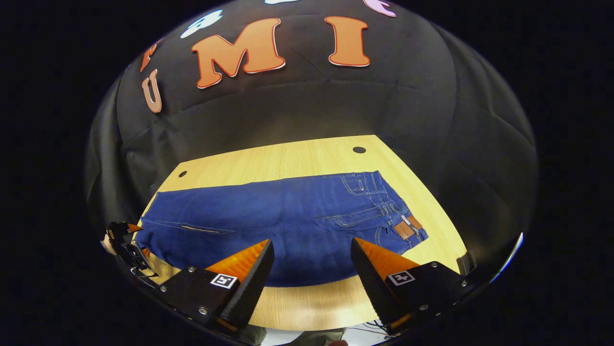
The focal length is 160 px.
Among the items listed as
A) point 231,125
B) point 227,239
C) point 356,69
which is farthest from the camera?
point 231,125

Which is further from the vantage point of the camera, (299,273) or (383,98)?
(383,98)

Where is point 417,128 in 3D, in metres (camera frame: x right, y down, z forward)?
(0.541, -0.274, 0.587)

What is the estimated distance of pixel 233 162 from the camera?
0.61 m

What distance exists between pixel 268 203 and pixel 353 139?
50.3cm

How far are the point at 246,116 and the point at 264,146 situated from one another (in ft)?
0.61

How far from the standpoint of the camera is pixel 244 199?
415 millimetres

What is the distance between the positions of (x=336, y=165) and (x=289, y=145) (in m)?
0.26

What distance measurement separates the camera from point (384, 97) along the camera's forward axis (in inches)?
21.25

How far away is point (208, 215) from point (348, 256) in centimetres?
38.4

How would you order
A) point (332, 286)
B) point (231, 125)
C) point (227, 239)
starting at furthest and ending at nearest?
point (231, 125), point (227, 239), point (332, 286)

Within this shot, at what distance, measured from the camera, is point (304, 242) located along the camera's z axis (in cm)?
28.4

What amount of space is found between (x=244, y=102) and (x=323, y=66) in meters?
0.36

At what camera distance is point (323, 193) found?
0.41 metres

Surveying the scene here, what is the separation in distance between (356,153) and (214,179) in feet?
1.87

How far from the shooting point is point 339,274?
0.739 feet

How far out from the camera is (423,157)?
2.124ft

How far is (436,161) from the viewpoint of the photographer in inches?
24.04

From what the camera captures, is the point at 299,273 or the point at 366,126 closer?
the point at 299,273

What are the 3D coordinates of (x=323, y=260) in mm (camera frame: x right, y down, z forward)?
(29, 177, 250)

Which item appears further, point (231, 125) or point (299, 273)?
point (231, 125)

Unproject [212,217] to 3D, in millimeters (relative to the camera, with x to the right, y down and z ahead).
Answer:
(-269, 131, 359)

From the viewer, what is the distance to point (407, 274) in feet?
0.20
